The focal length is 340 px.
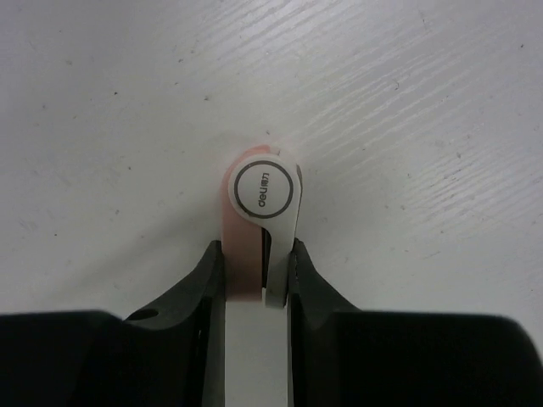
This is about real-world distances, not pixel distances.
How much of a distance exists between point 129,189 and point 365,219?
105 millimetres

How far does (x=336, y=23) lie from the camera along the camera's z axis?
127 millimetres

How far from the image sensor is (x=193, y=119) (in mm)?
138

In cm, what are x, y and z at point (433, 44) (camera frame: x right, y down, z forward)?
(6.3, -6.3, 12.9)

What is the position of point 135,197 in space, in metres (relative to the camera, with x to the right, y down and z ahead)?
(-0.061, -0.003, 0.147)

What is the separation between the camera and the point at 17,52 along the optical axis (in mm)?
131

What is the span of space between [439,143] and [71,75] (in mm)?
153

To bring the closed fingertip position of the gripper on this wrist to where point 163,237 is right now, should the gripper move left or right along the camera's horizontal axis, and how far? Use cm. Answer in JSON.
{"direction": "left", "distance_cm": 4.5}

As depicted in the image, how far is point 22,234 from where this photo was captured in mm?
153

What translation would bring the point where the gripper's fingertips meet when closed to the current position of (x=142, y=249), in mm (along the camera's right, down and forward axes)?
(-55, 1, 5)

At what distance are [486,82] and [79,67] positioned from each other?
0.535 feet

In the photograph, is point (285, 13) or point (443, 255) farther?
point (443, 255)

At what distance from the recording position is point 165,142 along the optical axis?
14.1 centimetres

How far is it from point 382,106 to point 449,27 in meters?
0.04

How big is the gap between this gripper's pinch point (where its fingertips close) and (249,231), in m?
0.02

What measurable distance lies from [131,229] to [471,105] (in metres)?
0.15

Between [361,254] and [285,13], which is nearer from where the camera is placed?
[285,13]

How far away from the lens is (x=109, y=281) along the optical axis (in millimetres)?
159

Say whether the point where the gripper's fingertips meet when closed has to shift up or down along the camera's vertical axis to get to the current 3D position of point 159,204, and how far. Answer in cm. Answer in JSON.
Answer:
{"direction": "up", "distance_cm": 2.0}

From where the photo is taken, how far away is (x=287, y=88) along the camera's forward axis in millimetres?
134

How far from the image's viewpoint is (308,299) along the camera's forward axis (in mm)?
83

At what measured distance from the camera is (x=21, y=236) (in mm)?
153

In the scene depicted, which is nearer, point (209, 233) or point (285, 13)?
point (285, 13)

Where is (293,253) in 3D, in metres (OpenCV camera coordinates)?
(0.008, 0.018, 0.127)
